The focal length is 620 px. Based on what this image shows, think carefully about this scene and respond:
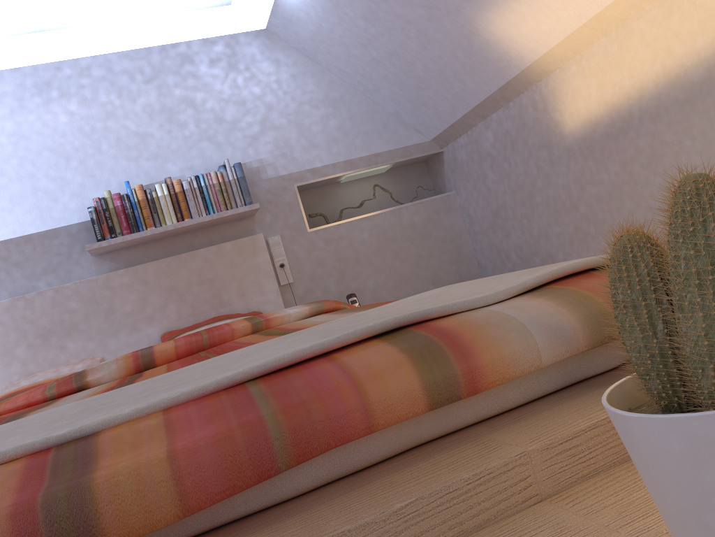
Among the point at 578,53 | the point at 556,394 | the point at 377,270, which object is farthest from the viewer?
the point at 377,270

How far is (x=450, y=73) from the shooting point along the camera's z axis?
10.7 feet

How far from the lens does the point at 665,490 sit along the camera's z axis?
0.41m

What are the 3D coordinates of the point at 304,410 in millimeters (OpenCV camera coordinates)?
(-57, 151, 663)

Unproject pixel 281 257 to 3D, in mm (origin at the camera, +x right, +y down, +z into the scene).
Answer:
(-448, -63, 3628)

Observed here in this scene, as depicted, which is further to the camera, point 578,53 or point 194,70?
point 194,70

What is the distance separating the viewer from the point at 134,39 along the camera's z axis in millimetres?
3541

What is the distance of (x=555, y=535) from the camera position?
0.55 m

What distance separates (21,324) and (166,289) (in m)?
0.72

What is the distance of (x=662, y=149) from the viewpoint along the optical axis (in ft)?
7.91

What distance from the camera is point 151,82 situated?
3.54 metres

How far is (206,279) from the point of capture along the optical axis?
3413 millimetres

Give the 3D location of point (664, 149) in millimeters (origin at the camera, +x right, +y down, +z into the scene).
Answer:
(1191, -462, 2403)

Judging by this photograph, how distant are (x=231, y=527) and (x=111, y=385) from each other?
124cm

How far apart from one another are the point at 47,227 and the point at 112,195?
1.35 ft

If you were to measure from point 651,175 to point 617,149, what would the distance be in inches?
8.0

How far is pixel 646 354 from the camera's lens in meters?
0.44

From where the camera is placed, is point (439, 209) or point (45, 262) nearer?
point (45, 262)

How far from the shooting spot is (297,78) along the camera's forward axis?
380cm

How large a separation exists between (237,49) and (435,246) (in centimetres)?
170

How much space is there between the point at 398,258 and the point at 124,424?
3.20 m

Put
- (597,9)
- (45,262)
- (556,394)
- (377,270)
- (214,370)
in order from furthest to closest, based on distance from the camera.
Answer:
(377,270)
(45,262)
(597,9)
(214,370)
(556,394)

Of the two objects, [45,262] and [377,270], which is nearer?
[45,262]
